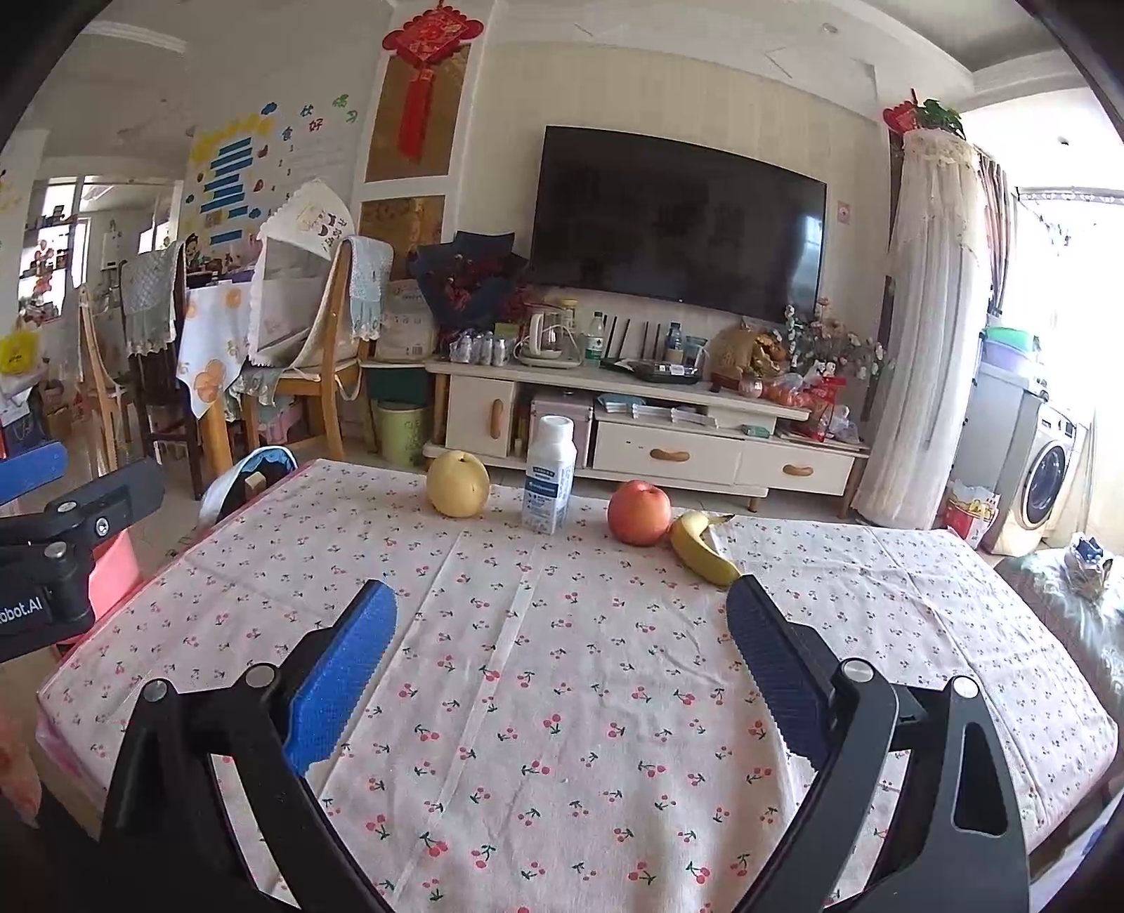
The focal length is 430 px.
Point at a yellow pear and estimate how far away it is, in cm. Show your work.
Location: (459, 484)
Endpoints: (456, 518), (460, 451)
Size in the image = sqrt((460 - 456)**2 + (518 - 451)**2) = 67 px
Physical size ~ 8.2 cm
Depth = focal length * physical size / size in the image = 430 * 8.2 / 67 = 52.6 cm
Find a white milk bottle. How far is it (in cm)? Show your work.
Location: (550, 474)
Endpoints: (541, 533), (557, 415)
Size in the image = sqrt((557 - 541)**2 + (533 - 415)**2) = 119 px
Physical size ~ 14.2 cm
Depth = focal length * physical size / size in the image = 430 * 14.2 / 119 = 51.3 cm
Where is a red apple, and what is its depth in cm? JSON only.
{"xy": [638, 512], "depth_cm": 49.5}
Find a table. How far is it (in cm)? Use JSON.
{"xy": [877, 562], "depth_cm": 49.4}
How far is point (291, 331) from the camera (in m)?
1.283
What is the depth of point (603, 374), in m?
1.593
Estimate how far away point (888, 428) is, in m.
1.414
